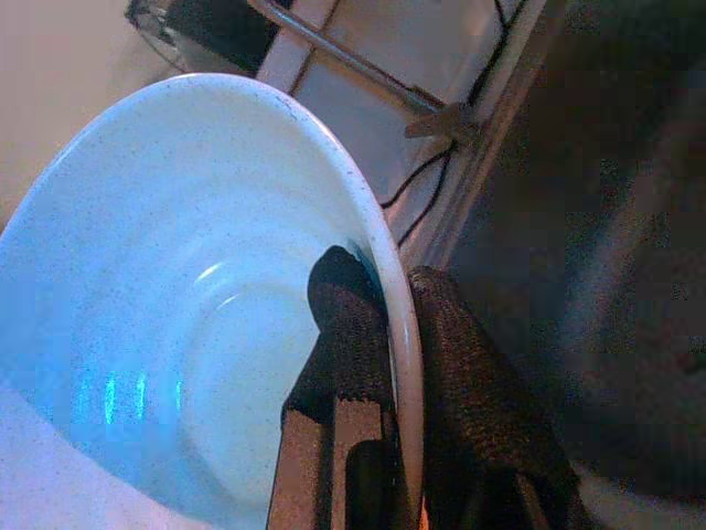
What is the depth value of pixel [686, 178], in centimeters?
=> 42.4 centimeters
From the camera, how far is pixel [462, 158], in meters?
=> 0.487 meters
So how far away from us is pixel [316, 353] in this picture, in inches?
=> 2.7 inches
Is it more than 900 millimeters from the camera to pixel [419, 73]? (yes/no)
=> no
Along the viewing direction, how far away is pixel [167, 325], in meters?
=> 0.160 meters
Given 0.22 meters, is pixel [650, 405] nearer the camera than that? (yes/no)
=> no
